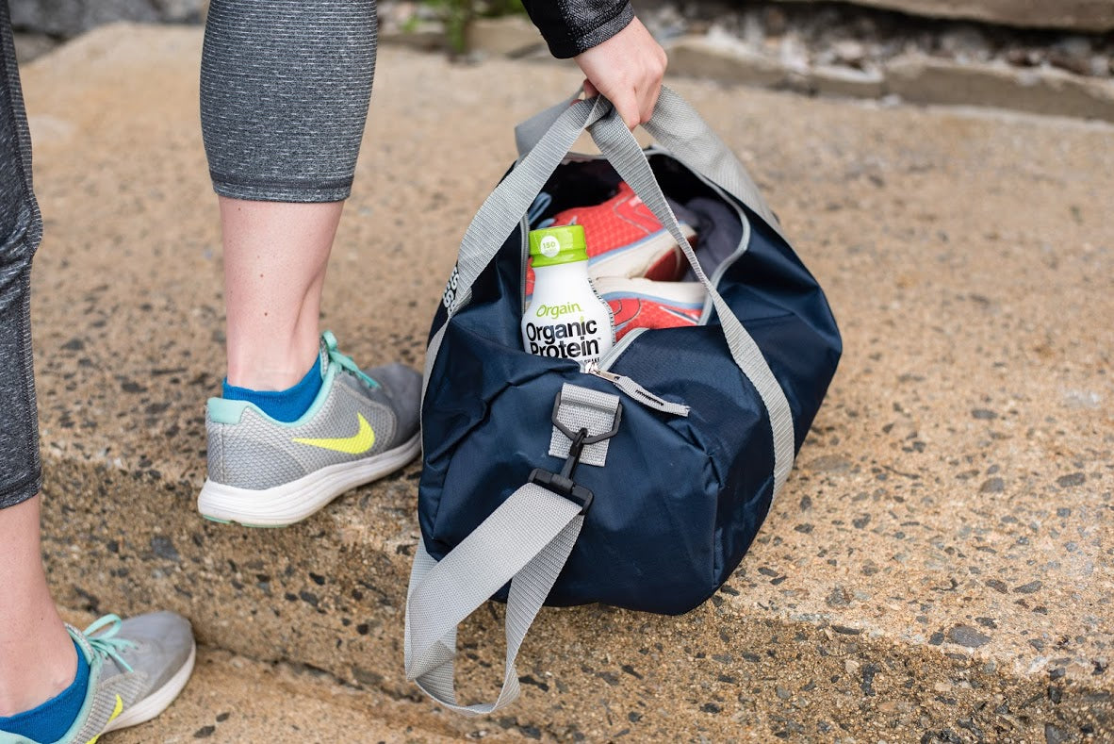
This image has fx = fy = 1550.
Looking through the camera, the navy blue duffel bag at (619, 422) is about 149 cm away.
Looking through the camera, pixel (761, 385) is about 157 cm away.
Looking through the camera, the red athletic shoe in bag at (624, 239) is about 173 cm away.
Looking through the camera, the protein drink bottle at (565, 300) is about 157 cm away.
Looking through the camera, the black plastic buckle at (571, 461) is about 148 cm away.
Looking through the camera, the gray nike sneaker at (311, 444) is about 164 cm away.
